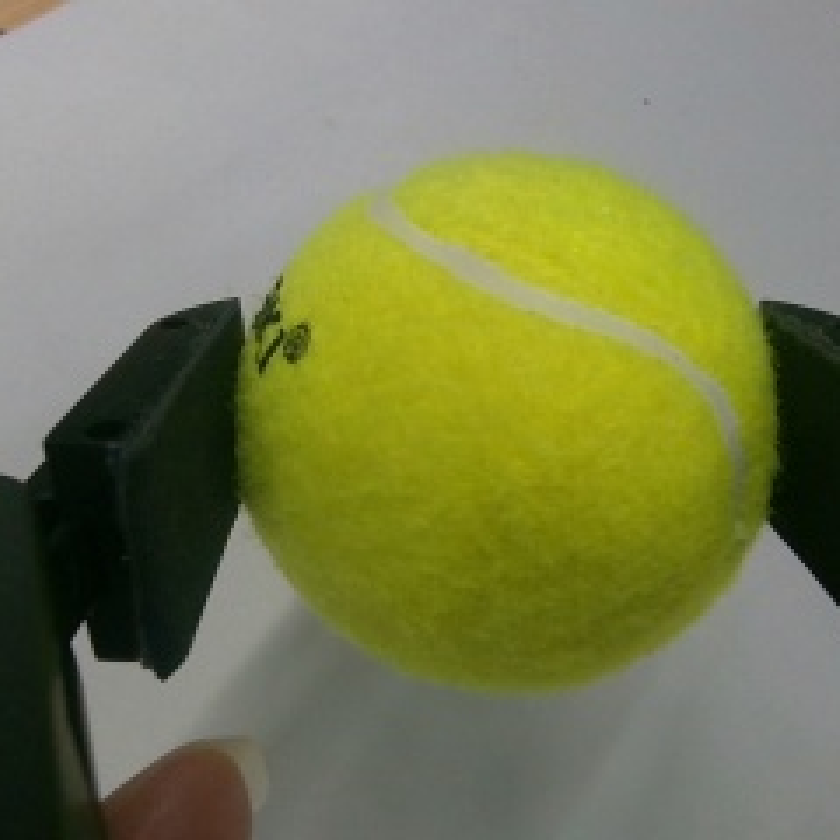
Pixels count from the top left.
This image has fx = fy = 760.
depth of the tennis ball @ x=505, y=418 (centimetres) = 8.0
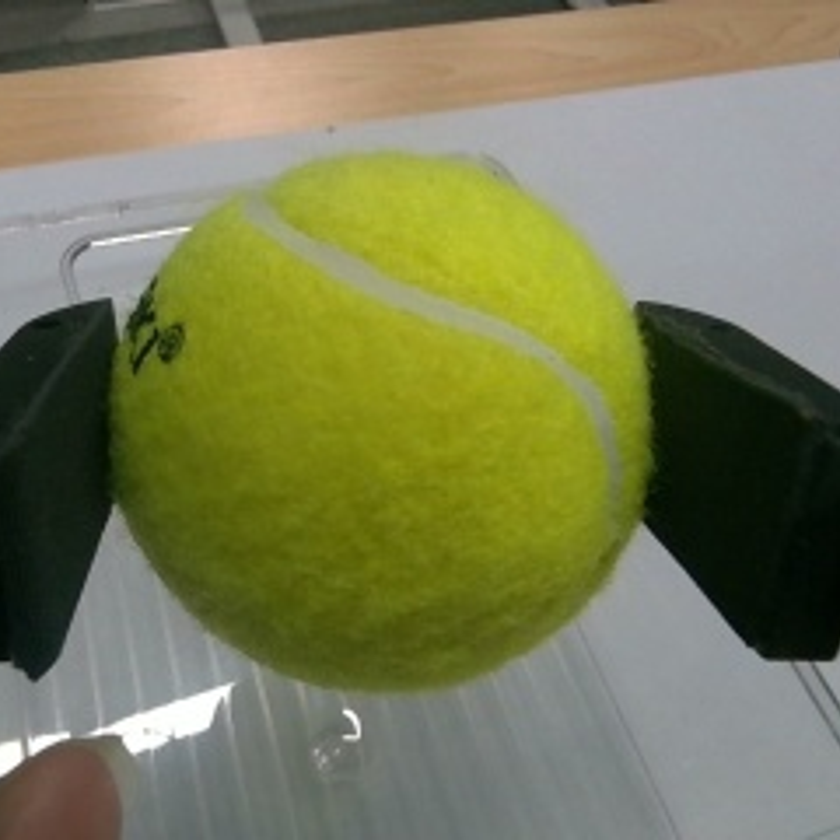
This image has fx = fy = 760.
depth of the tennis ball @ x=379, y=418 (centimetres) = 7.9
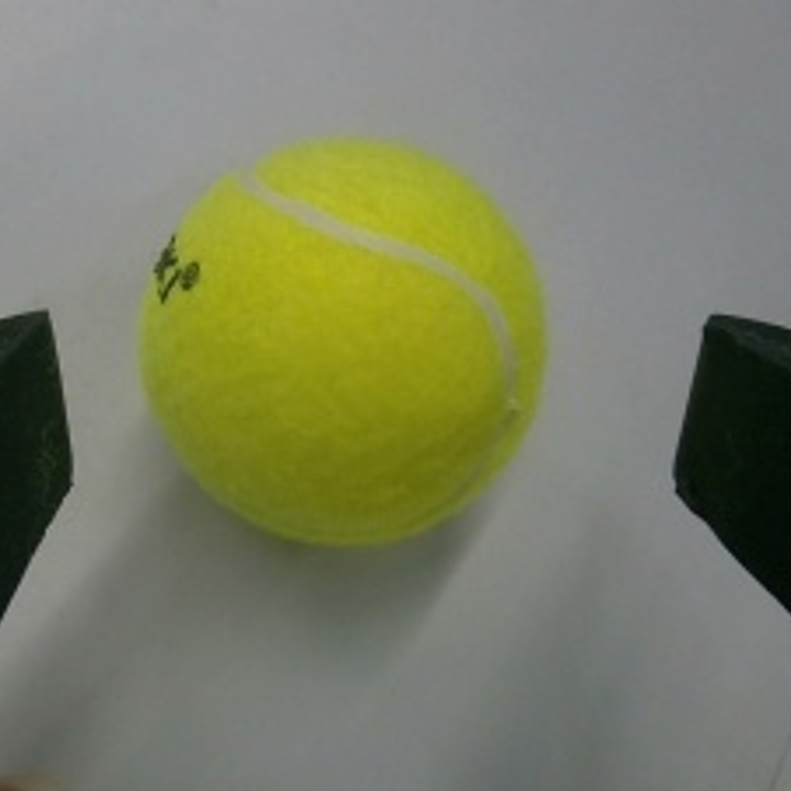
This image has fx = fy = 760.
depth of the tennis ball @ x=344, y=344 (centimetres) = 9.9
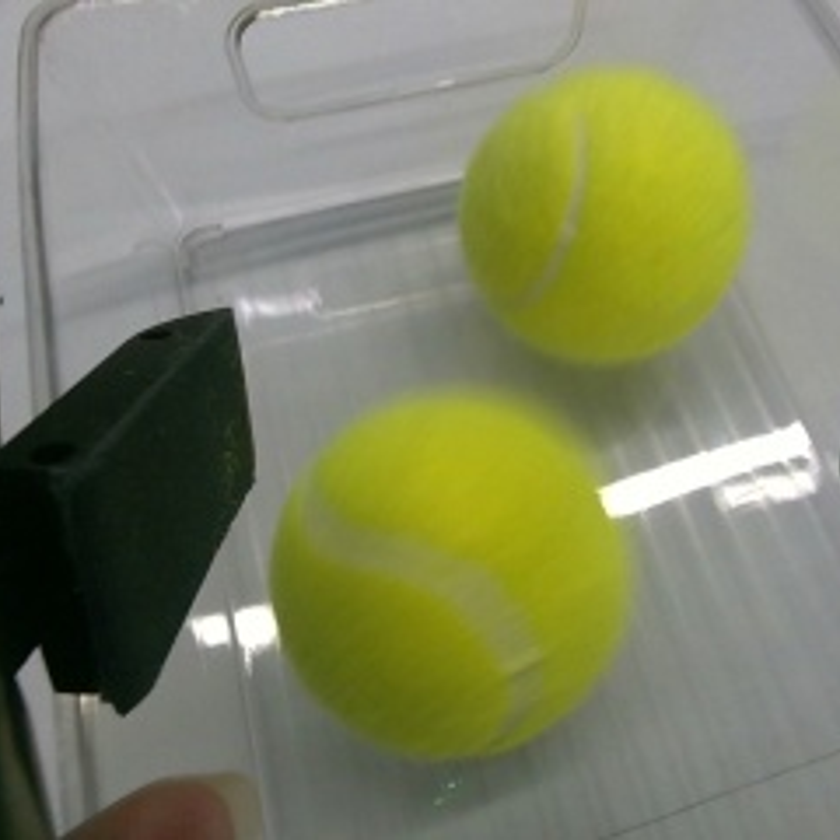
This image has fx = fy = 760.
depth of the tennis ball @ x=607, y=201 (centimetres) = 15.5
